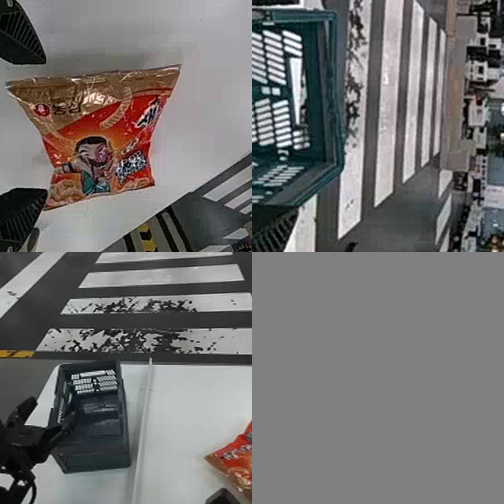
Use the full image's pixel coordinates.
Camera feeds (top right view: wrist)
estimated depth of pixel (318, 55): 16.5in
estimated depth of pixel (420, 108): 186.9in
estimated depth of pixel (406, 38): 150.0in
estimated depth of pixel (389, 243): 151.8in
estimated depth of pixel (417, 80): 174.2in
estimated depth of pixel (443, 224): 304.3in
